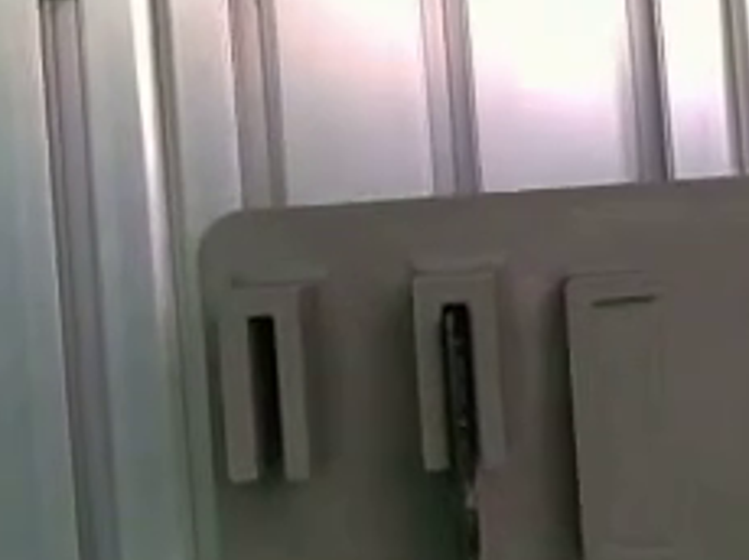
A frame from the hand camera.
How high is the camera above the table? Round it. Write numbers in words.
Twenty-seven centimetres.
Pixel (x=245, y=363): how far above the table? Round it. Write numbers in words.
Three centimetres.
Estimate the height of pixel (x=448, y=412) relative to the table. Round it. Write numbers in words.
Three centimetres.
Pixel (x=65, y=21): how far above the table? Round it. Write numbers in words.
Zero centimetres.
